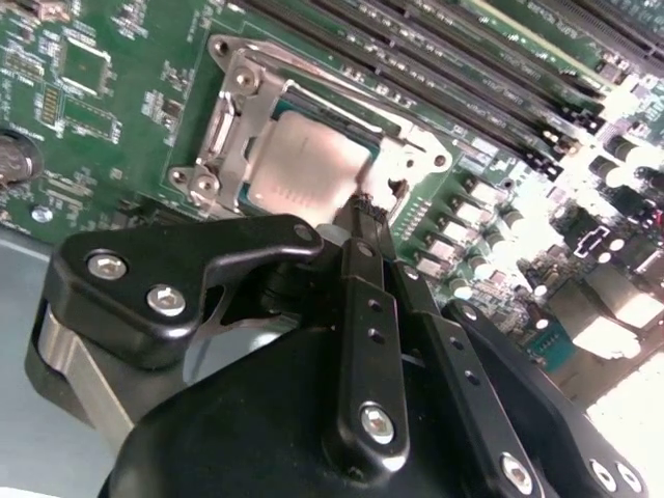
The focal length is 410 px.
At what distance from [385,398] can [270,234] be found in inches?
2.08

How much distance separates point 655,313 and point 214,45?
0.208 metres

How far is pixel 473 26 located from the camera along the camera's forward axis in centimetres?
14.0

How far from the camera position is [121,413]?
6.2cm

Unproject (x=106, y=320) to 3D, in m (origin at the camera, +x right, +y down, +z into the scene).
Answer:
(-0.037, 0.012, 0.066)

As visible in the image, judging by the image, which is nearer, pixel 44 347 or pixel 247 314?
pixel 44 347

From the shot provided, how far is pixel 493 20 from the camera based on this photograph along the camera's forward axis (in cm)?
13.8

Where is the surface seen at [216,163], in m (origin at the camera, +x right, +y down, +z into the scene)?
(-0.047, -0.034, 0.167)

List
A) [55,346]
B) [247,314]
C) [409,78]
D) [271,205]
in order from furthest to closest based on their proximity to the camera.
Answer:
[271,205] > [409,78] > [247,314] > [55,346]

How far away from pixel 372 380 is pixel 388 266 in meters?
0.062

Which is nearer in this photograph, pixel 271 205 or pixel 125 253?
pixel 125 253

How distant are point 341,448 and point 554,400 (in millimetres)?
61

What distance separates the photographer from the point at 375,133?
0.524 ft

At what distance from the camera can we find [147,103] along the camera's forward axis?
0.159 m

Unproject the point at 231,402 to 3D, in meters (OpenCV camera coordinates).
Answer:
(-0.016, 0.024, 0.064)

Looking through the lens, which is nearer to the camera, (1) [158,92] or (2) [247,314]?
(2) [247,314]

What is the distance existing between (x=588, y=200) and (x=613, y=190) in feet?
0.033

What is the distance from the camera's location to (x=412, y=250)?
19.1cm

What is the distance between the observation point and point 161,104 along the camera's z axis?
0.523ft

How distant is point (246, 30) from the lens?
0.145 m

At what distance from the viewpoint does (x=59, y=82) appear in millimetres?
156

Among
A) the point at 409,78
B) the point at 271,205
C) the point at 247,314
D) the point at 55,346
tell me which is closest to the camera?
the point at 55,346

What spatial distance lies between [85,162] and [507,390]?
0.180 meters
